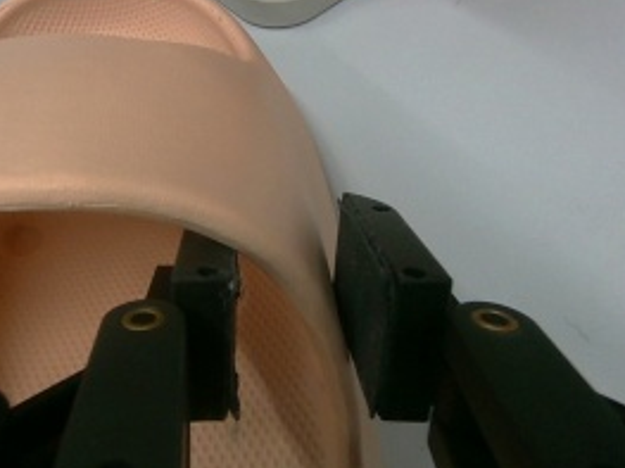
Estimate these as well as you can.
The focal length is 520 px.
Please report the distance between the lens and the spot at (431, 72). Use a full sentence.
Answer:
The camera sees the spot at (431, 72) at a depth of 188 mm.
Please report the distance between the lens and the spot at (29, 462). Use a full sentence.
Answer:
The camera sees the spot at (29, 462) at a depth of 57 mm.
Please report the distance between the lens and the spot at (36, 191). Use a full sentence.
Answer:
The camera sees the spot at (36, 191) at a depth of 67 mm.
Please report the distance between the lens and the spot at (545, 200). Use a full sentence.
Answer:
The camera sees the spot at (545, 200) at a depth of 164 mm.
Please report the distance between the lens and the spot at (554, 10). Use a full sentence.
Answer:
The camera sees the spot at (554, 10) at a depth of 202 mm.
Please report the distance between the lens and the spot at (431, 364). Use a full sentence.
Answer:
The camera sees the spot at (431, 364) at a depth of 78 mm.
